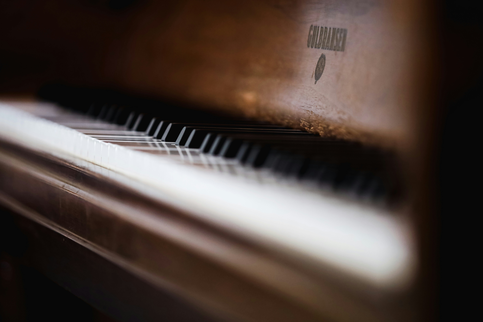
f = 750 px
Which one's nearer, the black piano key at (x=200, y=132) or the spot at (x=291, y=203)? The spot at (x=291, y=203)
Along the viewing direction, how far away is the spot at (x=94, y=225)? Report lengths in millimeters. Approx. 537 millimeters
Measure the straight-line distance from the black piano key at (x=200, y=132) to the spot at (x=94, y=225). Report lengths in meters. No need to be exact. Approx. 0.11 meters
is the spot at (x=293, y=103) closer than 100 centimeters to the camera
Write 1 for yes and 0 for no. 1
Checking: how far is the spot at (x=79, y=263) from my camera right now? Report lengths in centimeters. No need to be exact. Approx. 57 centimeters
